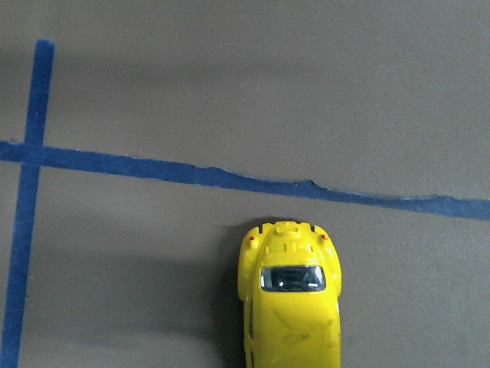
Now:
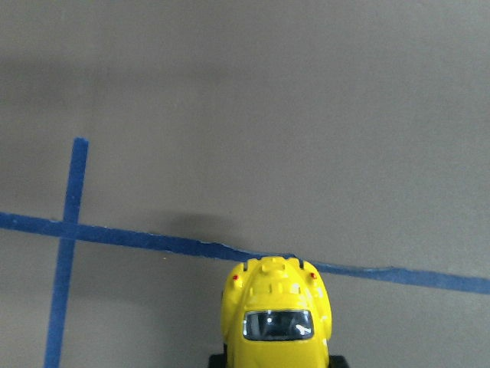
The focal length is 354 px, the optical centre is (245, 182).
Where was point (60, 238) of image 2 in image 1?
[21, 164]
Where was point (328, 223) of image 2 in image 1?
[355, 141]
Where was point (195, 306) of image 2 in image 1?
[190, 246]
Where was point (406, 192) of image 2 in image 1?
[452, 101]
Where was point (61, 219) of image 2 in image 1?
[22, 141]
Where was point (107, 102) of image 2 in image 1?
out of view
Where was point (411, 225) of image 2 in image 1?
[459, 142]
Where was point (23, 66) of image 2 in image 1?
out of view
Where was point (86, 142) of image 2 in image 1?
[52, 46]
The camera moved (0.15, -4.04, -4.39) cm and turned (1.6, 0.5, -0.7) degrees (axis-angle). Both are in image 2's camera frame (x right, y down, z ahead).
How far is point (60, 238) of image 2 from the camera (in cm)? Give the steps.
Same point in image 1: (21, 164)
Lens distortion: small
Corrected for the turn = (21, 164) rotated by (-1.6, -0.5, 0.7) degrees = (17, 171)
Shift in y = 171 - 238 = -67 px
Pixels from centre = 171 - 182 = -11 px
Depth = (focal length * move down - pixels from centre * move ahead) / shift = (354 * (-4.04) - (-11) * (-4.39)) / (-67) = (-1430.16 - 48.29) / (-67) = -1478.45 / (-67) = 22.1 cm
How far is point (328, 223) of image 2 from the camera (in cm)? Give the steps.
Same point in image 1: (355, 141)
Lens distortion: small
Corrected for the turn = (355, 141) rotated by (-1.6, -0.5, 0.7) degrees = (352, 152)
Shift in y = 152 - 223 = -71 px
Pixels from centre = 152 - 182 = -30 px
Depth = (focal length * move down - pixels from centre * move ahead) / shift = (354 * (-4.04) - (-30) * (-4.39)) / (-71) = (-1430.16 - 131.7) / (-71) = -1561.86 / (-71) = 22.0 cm
